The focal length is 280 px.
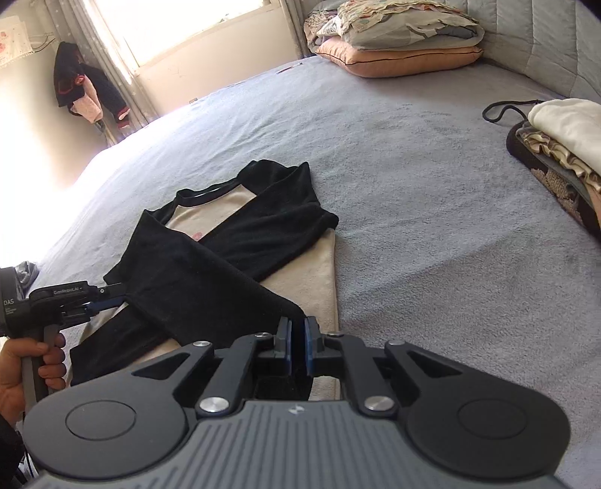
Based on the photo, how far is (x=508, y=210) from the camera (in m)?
0.229

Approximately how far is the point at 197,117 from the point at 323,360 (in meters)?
1.151

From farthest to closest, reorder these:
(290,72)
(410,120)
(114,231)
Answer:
(290,72) > (114,231) > (410,120)

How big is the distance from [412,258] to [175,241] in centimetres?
31.9

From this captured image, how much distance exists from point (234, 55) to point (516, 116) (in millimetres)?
2378

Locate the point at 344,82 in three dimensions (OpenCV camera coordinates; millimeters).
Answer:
(135, -491, 680)

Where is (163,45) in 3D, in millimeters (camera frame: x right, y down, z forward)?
(-1242, -1960, 1840)

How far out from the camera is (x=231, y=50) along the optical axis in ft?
6.231

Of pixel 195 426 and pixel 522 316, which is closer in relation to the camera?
pixel 195 426

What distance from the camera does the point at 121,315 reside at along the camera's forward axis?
31.9 cm

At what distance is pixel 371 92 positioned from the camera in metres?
0.558

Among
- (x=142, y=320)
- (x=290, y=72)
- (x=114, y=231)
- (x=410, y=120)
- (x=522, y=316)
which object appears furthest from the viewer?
(x=290, y=72)

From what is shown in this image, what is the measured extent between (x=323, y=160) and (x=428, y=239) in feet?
0.711

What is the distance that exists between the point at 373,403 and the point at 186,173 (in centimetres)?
61.5

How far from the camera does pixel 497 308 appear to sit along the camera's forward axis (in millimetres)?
178

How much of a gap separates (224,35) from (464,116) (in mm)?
2362

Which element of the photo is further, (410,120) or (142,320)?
(410,120)

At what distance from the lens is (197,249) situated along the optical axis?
0.337 m

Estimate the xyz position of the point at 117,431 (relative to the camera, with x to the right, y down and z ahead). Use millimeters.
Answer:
(-37, 37, 41)

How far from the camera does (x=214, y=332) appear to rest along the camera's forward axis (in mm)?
243

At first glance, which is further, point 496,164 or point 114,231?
point 114,231

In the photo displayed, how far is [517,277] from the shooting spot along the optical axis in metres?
0.184

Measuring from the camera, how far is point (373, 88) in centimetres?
57.8
